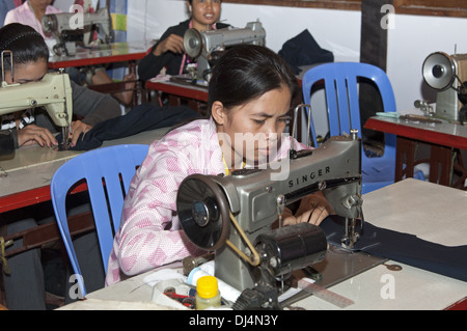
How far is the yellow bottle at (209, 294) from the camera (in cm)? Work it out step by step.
Edges: (206, 275), (206, 309)
Physical span: about 7.1 cm
Apparent span = 309 - 275 = 34 px
Focal length: about 660 px
Distance from the camera = focal length * physical span / apparent span = 660 * 7.1 / 34 = 137.8 cm
